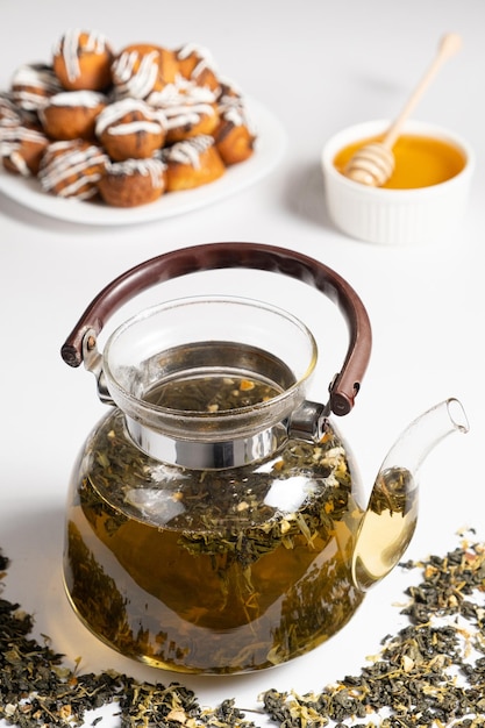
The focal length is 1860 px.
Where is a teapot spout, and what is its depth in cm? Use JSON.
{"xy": [399, 493], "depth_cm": 81.4}
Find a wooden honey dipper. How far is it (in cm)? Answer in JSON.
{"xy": [380, 151], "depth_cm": 115.3}
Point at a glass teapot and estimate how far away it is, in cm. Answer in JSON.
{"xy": [229, 473], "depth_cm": 80.4}
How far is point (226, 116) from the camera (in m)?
1.196
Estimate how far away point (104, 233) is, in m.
1.162
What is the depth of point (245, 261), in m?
0.835
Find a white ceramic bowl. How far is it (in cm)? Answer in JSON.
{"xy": [396, 204], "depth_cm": 112.6}
